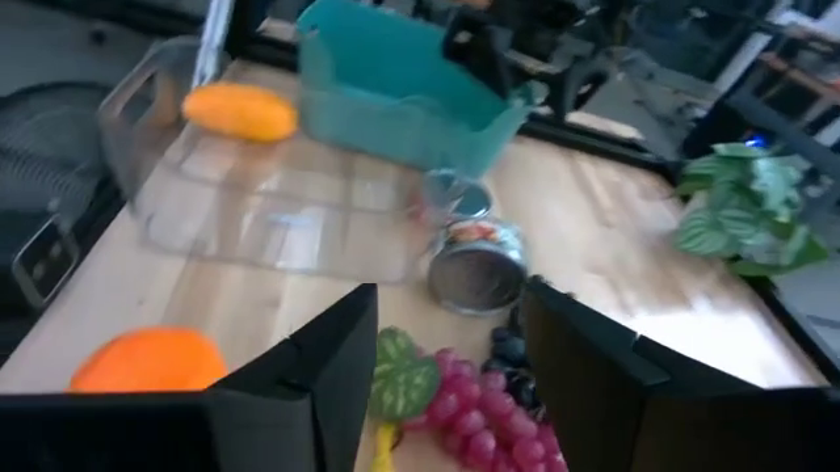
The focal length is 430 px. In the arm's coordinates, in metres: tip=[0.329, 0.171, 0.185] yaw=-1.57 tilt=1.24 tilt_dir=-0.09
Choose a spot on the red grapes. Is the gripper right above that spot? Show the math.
Red grapes: pixel (458, 401)
Where the gripper would land: below the image
Gap right in the image ≈ 0.052 m
Gap up in the image ≈ 0.062 m
Image right, in the arm's axes = (cos(yaw), sin(yaw)) = (cos(-1.57), sin(-1.57)) = (0.001, -1.000)
Image up, in the arm's axes = (-sin(yaw), cos(yaw)) = (1.000, 0.001)
Move = gap right × image right + gap up × image up = 0.052 × (0.001, -1.000) + 0.062 × (1.000, 0.001) = (0.062, -0.052) m
Goal = tip + move = (0.329, 0.171) + (0.062, -0.052) = (0.391, 0.119) m
Length of the move = √(0.062² + (-0.052)²) = 0.081 m
Lined up (within 0.02 m)? 0.081 ≥ 0.02, so no
